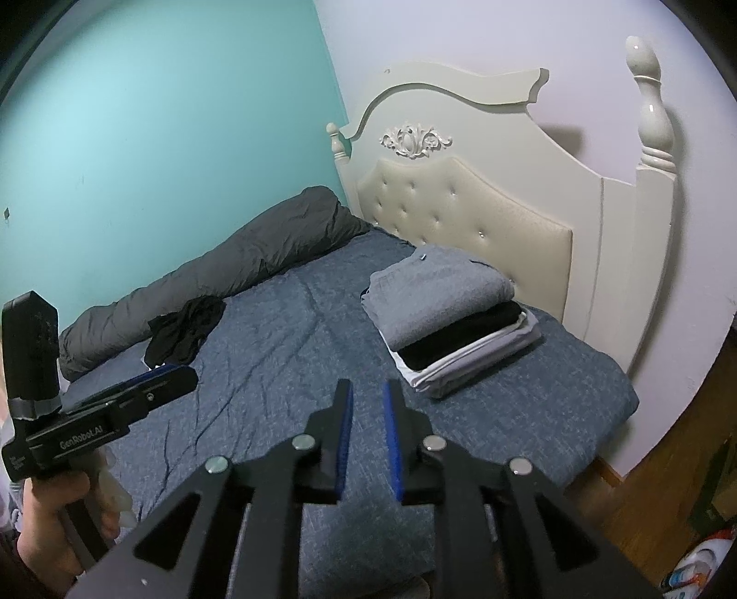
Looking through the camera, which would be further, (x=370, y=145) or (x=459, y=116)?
(x=370, y=145)

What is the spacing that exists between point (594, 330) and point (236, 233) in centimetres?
136.8

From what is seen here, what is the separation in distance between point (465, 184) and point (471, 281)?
13.37 inches

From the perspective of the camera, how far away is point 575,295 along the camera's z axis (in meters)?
0.47

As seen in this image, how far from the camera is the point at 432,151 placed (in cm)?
66.5

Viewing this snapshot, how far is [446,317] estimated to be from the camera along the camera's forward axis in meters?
0.41

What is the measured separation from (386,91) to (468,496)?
941 millimetres

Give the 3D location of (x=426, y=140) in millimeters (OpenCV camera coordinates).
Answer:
(154, -482, 660)

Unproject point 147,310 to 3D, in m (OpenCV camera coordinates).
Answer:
(-1.008, -0.032, 1.000)

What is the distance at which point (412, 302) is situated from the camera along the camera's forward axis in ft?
1.45

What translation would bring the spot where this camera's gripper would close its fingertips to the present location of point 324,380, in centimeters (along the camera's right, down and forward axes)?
(-10.5, 10.5, 49.7)

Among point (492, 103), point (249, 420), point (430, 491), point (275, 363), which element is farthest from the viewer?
point (275, 363)

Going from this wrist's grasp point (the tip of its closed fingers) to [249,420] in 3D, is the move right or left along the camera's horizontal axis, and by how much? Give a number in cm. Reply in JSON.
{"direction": "left", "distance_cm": 27.6}

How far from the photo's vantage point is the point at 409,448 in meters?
0.08

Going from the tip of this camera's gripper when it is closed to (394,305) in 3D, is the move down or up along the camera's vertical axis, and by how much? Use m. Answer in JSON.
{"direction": "up", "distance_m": 0.055}

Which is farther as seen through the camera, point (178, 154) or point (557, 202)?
point (178, 154)

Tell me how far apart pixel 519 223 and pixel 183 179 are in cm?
143.2

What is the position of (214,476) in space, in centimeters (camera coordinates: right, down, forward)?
(-4.2, 4.3, 5.9)

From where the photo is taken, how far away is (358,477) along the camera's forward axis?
1.328 ft

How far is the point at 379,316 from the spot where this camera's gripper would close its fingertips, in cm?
32.6

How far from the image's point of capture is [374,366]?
61.5 centimetres

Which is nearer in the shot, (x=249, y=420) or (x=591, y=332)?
(x=591, y=332)

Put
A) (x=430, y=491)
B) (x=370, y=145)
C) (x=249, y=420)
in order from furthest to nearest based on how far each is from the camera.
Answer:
(x=370, y=145) → (x=249, y=420) → (x=430, y=491)

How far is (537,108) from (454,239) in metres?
0.44

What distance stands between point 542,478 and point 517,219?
1.910ft

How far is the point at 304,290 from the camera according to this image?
1005 mm

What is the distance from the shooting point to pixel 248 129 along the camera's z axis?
3.525ft
